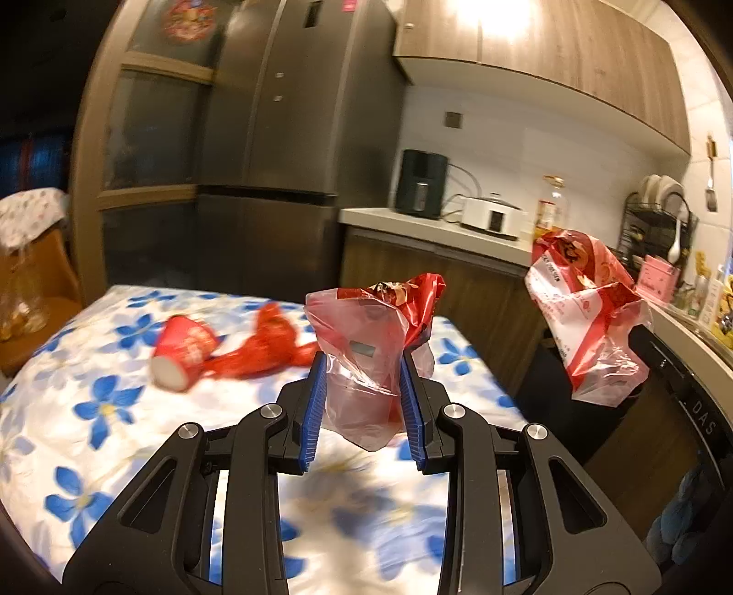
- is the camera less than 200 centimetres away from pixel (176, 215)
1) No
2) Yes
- 2)
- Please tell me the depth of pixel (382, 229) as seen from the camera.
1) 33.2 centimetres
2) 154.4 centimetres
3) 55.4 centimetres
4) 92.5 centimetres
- 4)
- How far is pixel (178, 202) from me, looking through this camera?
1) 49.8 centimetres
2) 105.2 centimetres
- 2)
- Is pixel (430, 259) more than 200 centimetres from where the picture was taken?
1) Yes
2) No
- 2)
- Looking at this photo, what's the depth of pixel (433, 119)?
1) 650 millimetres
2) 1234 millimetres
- 2)
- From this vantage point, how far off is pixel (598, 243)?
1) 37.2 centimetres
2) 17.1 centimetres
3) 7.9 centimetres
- 2)
